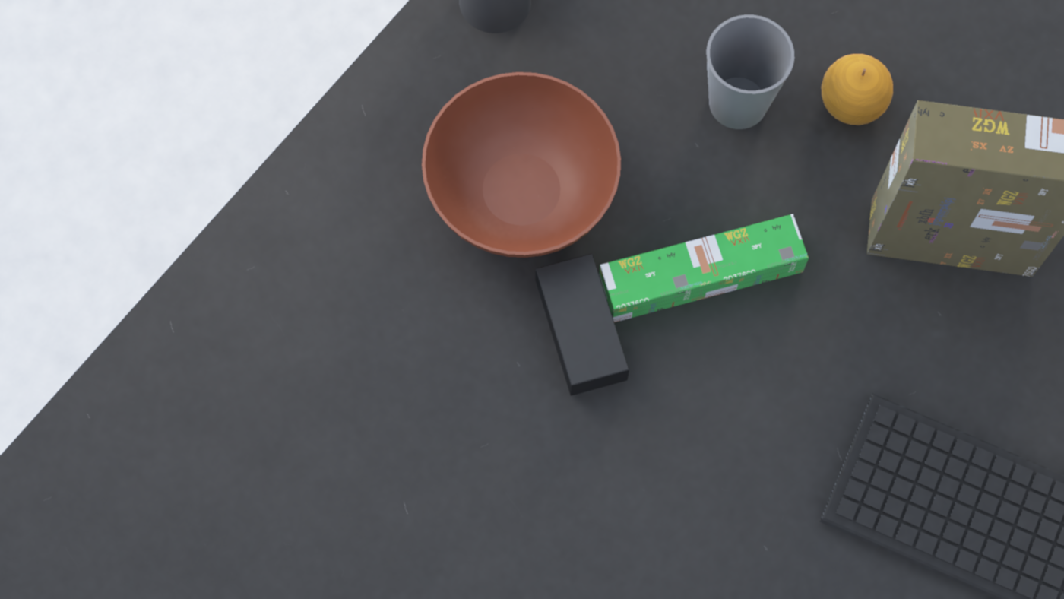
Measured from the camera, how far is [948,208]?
5.331 feet

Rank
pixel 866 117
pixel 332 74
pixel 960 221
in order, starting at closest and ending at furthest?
pixel 960 221, pixel 866 117, pixel 332 74

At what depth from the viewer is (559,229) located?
1746 millimetres

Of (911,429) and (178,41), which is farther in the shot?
(178,41)

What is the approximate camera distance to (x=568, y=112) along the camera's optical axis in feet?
5.773

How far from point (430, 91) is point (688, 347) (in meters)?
0.362

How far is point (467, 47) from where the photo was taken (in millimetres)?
1825

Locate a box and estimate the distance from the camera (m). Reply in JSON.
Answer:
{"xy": [703, 267], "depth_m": 1.706}

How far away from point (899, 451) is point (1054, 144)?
0.314 meters

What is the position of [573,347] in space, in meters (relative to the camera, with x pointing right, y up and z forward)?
(0.038, -0.044, 1.684)

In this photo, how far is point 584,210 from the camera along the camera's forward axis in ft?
5.722

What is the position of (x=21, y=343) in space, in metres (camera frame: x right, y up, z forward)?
(-0.756, -0.065, 2.717)

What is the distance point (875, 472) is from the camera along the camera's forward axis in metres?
1.664

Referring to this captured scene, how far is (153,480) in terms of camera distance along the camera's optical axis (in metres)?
1.677

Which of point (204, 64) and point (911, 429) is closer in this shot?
point (911, 429)

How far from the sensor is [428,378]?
5.611ft

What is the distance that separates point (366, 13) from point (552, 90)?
1211 millimetres

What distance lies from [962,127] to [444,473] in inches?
21.80

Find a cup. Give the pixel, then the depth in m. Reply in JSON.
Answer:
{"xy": [746, 67], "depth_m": 1.792}
